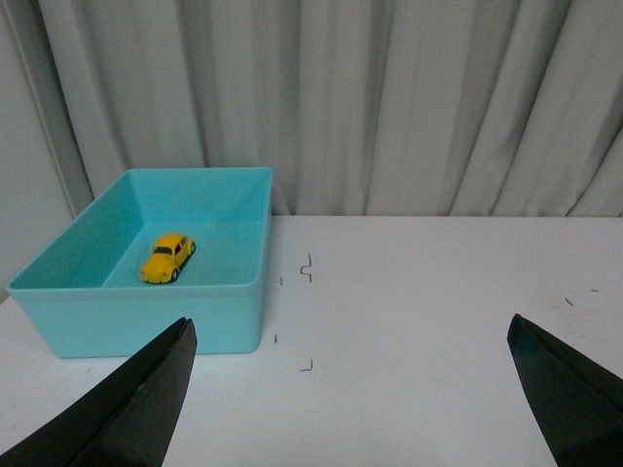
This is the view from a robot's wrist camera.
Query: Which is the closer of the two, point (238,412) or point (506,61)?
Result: point (238,412)
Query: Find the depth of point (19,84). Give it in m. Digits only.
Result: 0.493
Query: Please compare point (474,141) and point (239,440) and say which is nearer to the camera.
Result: point (239,440)
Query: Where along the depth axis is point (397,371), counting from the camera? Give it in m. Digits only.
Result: 0.411
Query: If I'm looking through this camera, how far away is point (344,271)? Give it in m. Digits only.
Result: 0.578
